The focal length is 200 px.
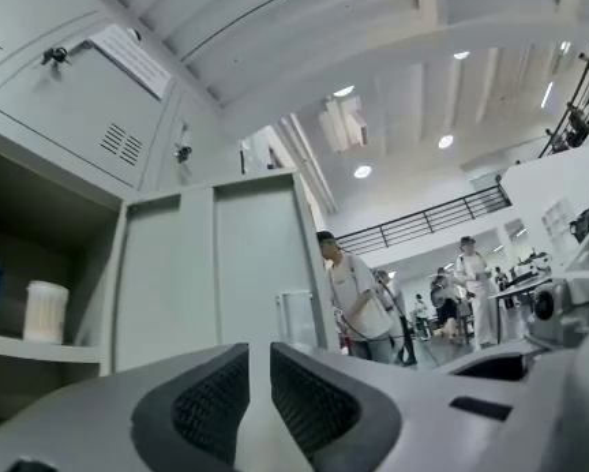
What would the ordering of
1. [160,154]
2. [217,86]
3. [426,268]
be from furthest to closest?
1. [426,268]
2. [217,86]
3. [160,154]

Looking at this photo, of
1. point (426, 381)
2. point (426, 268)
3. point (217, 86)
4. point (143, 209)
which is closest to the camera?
point (426, 381)

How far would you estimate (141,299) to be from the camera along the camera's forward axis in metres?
0.195

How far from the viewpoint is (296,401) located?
0.275 ft

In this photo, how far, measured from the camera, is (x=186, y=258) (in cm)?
20.6

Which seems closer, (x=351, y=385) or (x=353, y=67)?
(x=351, y=385)

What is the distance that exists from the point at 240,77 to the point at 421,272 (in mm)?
6179

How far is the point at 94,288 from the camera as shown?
0.792 ft

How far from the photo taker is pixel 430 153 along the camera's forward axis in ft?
17.925

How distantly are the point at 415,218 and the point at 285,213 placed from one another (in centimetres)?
679.7

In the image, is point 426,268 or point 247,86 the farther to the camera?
point 426,268

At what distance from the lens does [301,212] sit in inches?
9.41

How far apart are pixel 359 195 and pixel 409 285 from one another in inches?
118.56

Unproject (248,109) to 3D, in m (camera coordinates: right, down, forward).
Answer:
(-0.304, -0.923, 1.342)

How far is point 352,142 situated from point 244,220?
5.492 meters

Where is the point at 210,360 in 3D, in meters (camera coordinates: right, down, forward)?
(-0.037, 0.059, 0.081)

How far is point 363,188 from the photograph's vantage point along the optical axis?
6285 millimetres

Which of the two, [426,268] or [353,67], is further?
[426,268]

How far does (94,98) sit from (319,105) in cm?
468.2

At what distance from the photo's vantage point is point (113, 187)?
21.7cm

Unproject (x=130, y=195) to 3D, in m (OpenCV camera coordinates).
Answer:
(-0.238, -0.063, 0.242)

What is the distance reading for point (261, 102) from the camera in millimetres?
1313

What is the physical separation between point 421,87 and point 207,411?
5737 mm
